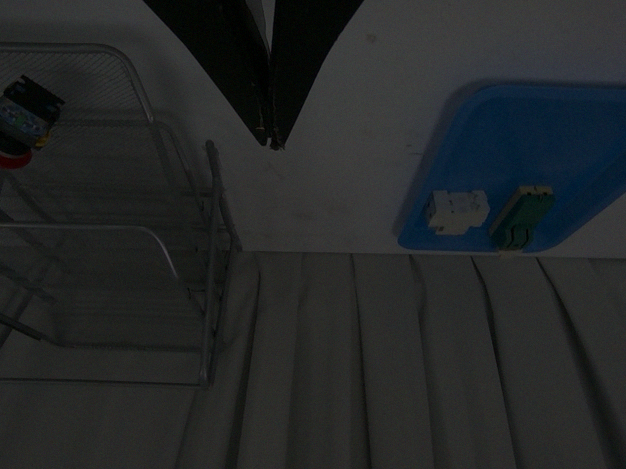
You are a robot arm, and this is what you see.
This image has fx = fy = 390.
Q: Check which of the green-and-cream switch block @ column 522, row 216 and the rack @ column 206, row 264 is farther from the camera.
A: the green-and-cream switch block
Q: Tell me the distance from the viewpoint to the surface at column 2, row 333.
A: about 53.5 centimetres
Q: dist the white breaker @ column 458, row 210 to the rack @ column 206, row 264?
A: about 34.5 centimetres
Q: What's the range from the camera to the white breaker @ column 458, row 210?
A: about 54.3 centimetres
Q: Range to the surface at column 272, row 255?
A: about 71.8 centimetres
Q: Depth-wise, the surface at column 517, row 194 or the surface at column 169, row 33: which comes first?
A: the surface at column 169, row 33
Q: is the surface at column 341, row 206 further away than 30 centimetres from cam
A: yes
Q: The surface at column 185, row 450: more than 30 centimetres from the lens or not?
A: yes
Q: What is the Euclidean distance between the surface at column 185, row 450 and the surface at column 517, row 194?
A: about 58.4 centimetres
